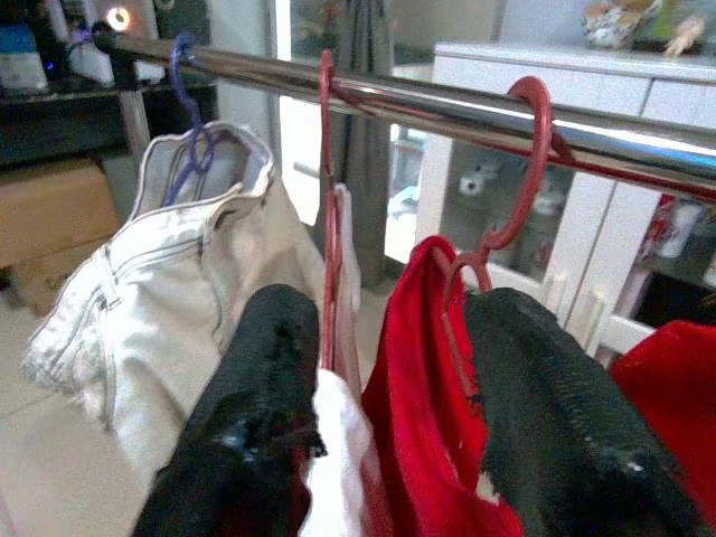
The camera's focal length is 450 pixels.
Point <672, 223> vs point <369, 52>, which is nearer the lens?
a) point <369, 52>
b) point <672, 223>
b
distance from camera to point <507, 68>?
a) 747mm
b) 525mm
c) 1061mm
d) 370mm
a
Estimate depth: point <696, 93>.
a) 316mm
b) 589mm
b
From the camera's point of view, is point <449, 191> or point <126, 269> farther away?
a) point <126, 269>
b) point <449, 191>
b
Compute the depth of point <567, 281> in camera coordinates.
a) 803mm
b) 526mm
a
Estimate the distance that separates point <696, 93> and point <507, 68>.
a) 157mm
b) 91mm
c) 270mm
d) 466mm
c
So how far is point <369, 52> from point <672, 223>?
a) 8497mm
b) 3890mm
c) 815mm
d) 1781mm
c
